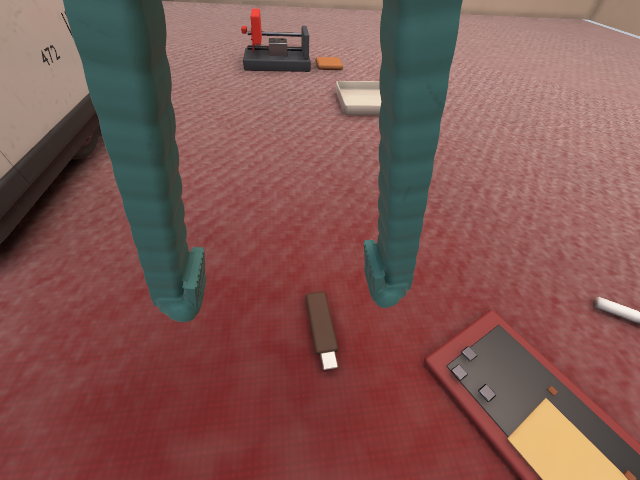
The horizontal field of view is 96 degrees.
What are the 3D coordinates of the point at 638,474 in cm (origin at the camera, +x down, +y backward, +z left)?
(22.1, -27.3, -30.0)

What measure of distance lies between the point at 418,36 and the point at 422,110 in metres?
0.028

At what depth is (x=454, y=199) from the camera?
0.556m

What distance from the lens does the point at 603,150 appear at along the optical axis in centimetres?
71.8

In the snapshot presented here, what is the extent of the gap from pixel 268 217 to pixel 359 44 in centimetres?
111.0

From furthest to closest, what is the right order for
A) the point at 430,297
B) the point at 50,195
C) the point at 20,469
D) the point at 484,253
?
the point at 50,195, the point at 484,253, the point at 430,297, the point at 20,469

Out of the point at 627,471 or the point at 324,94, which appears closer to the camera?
the point at 627,471

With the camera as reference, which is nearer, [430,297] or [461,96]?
[430,297]

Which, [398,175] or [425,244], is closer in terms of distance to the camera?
[398,175]

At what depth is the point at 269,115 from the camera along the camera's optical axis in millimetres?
750

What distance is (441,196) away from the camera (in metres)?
0.560

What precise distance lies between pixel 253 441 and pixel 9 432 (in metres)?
0.234

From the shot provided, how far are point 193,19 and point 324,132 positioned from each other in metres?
1.186

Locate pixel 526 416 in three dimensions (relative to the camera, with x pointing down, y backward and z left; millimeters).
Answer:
(183, -301, -214)

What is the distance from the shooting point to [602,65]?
1.212 m

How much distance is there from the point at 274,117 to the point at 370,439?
27.78 inches

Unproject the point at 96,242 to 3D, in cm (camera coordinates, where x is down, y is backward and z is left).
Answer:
(0.4, -44.0, 33.9)

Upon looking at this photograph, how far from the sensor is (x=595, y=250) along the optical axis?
0.484 m

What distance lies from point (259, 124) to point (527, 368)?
695 millimetres

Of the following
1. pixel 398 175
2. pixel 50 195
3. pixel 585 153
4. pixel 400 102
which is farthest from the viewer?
pixel 585 153

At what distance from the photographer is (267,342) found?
35.1cm

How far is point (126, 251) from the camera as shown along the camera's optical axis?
17.00 inches

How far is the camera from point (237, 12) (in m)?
1.509
